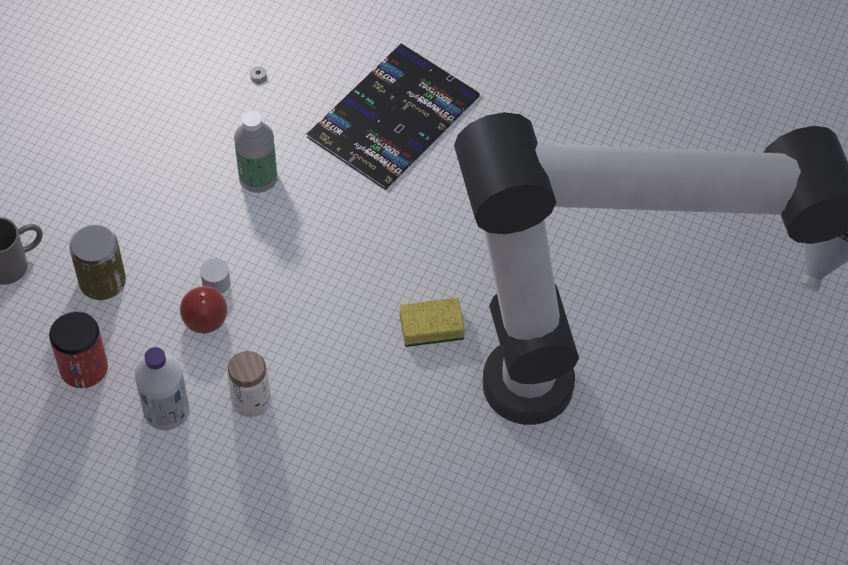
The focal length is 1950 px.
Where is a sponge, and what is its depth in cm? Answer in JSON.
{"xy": [432, 322], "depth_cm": 299.8}
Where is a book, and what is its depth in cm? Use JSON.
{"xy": [393, 116], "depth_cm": 323.6}
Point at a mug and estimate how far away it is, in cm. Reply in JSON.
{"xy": [15, 250], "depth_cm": 301.2}
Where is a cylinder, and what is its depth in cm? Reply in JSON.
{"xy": [215, 274], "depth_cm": 303.3}
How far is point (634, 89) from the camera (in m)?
3.28
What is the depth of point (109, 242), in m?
2.98
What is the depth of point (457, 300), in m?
3.02
